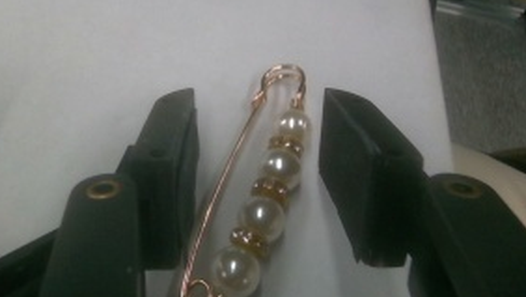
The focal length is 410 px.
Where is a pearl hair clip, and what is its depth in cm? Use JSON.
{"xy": [235, 279], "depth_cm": 9.3}
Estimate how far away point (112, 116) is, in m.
0.120
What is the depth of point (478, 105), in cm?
107.8
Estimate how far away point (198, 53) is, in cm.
13.8
